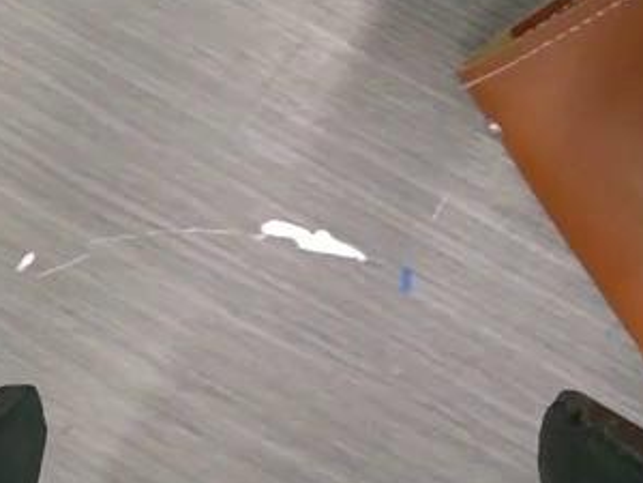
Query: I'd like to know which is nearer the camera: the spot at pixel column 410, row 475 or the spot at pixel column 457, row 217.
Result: The spot at pixel column 457, row 217
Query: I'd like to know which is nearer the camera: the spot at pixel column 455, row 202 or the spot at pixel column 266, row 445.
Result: The spot at pixel column 455, row 202
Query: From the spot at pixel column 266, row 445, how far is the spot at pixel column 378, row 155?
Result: 10.2 cm
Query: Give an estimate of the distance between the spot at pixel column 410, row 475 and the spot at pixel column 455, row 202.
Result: 8.9 cm
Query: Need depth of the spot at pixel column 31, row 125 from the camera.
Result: 25.6 cm
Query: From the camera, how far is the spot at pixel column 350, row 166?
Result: 23.8 cm
